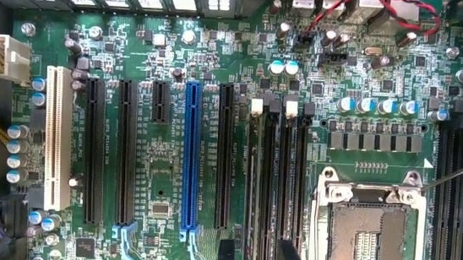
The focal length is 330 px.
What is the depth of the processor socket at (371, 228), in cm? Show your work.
True size ≈ 7.7 cm
Edge pixels: (311, 225), (424, 231)
Size in pixels = √((424 − 311)² + (231 − 225)²) = 113 px
Depth = focal length × true size ÷ size in pixels = 330 × 7.7 ÷ 113 = 22.5 cm
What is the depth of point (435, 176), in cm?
21.8
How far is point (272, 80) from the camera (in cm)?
21.3
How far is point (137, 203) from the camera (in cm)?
21.4
